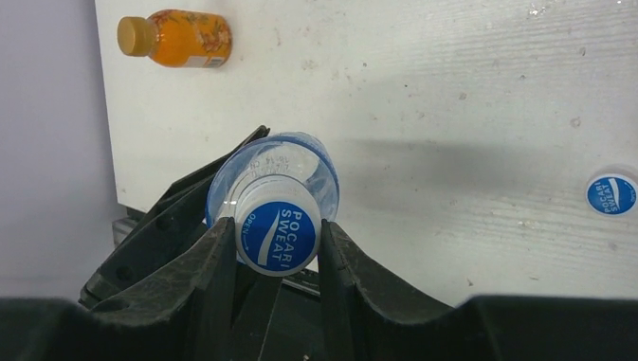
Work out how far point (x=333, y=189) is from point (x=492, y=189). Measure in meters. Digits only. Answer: 0.196
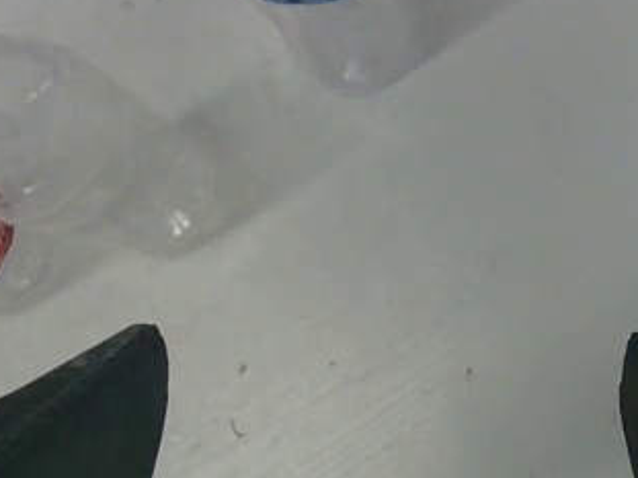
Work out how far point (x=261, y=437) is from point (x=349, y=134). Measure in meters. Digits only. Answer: 0.150
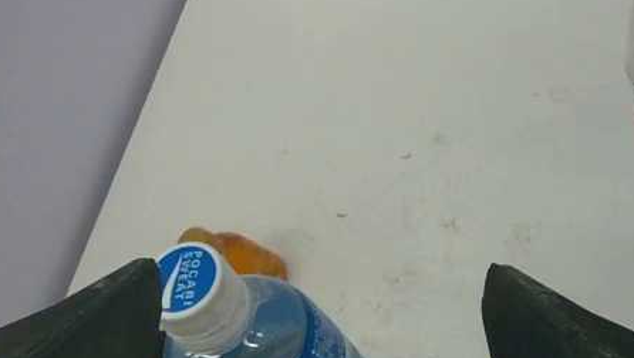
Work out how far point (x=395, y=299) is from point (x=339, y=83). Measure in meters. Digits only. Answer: 0.279
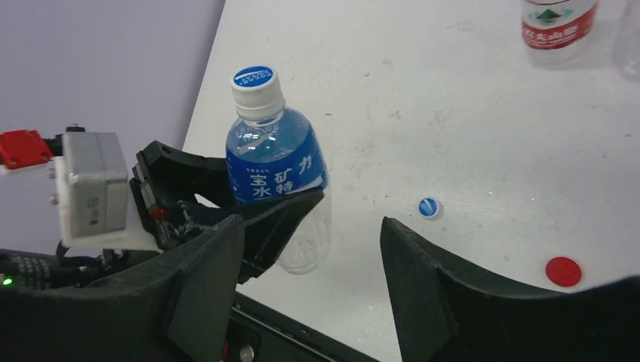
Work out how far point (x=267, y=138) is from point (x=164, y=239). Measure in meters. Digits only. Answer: 0.089
